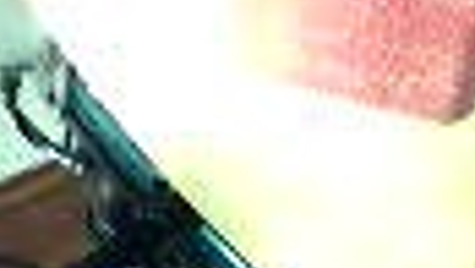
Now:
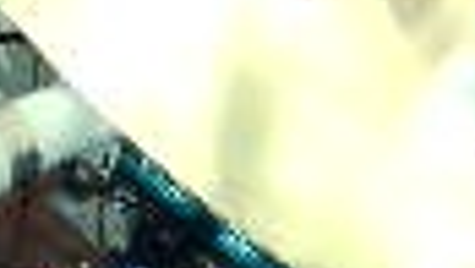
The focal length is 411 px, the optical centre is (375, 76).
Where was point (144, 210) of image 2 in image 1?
[110, 183]
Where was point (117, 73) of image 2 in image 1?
out of view
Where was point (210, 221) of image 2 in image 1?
[181, 194]
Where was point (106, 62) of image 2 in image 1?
out of view
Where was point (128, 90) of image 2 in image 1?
out of view
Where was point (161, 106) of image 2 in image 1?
out of view
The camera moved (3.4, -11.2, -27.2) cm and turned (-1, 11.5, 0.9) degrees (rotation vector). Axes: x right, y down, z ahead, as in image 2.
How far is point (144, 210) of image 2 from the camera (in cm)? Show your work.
Match in image 1: (110, 183)
Lens distortion: too large to triangulate
Depth by eye ~ 55.7 cm
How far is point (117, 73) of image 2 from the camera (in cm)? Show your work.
Match in image 1: out of view, so can't triangulate
Depth by eye ~ 41.9 cm
